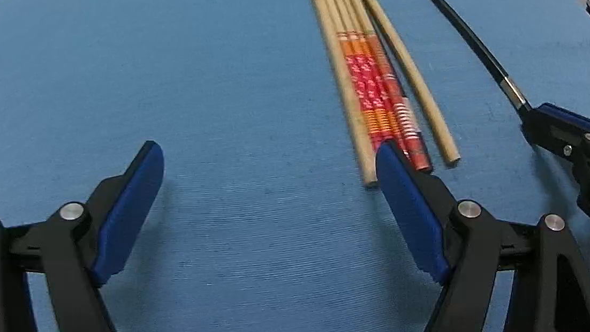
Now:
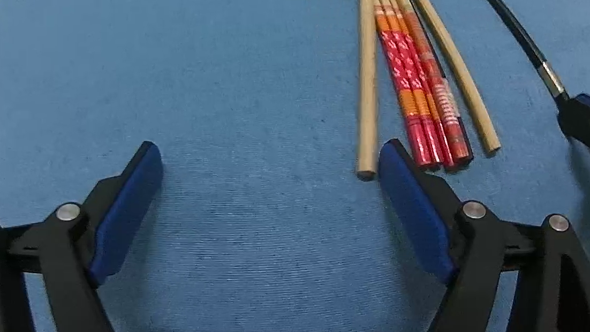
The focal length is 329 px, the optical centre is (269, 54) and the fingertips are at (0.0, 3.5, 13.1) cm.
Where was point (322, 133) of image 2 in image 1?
[294, 149]
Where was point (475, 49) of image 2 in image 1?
[436, 68]
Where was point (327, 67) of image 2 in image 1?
[297, 89]
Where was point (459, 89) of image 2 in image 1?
[419, 106]
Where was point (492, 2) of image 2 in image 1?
[455, 24]
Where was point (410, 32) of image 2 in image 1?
[373, 55]
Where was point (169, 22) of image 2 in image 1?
[151, 43]
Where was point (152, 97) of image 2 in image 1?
[138, 113]
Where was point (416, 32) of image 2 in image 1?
[378, 55]
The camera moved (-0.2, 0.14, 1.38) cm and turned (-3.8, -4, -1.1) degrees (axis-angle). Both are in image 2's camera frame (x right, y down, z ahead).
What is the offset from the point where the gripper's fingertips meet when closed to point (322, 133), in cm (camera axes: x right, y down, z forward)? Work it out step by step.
In image 1: (294, 149)
Lens distortion: small
Without the rotation = (294, 149) rotated by (3.8, 4, 1.1) degrees = (315, 127)
Shift in x = 315 - 322 = -7 px, too small to triangulate
Depth by eye ~ 12.9 cm
Right of the camera ~ 2.2 cm
Down from the camera ~ 3.2 cm
Offset = (right, down, depth) - fingertips = (2.2, 3.2, 12.9) - (0.0, 3.5, 13.1) = (2.2, -0.3, -0.2) cm
Is that point where the fingertips would close? maybe
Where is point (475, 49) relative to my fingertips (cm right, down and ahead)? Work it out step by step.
In image 1: (436, 68)
Lens distortion: too large to triangulate
Depth by eye ~ 15.1 cm
Right of the camera ~ 11.1 cm
Down from the camera ~ -0.3 cm
Offset = (right, down, depth) - fingertips = (11.1, -0.3, 15.1) - (0.0, 3.5, 13.1) = (11.1, -3.8, 2.0) cm
Is that point where the fingertips would close? no
